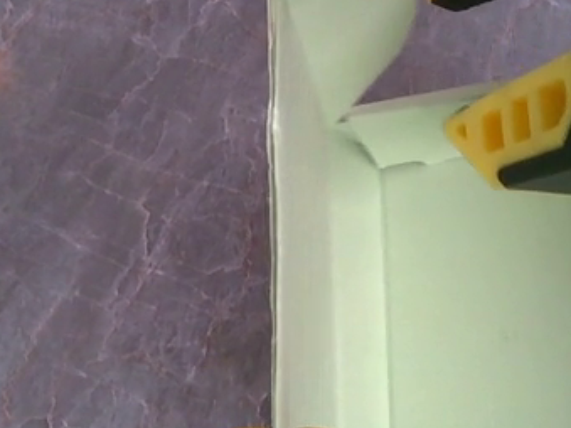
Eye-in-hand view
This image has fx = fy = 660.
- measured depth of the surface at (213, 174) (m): 0.24
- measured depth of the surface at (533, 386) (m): 0.22
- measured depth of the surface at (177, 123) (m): 0.24
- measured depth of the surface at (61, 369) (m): 0.22
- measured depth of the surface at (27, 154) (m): 0.23
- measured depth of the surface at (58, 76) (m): 0.24
